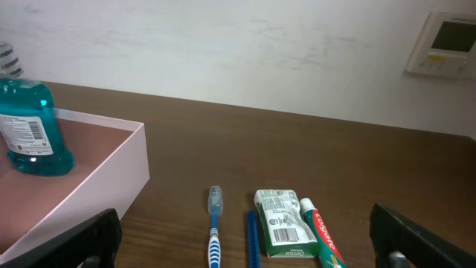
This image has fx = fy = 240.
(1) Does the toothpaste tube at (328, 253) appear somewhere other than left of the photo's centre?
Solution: Yes.
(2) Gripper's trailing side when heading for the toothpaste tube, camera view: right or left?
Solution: Left.
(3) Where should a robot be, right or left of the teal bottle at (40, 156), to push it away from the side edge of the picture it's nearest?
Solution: Left.
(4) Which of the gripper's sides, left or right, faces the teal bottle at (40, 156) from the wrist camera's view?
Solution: Left.
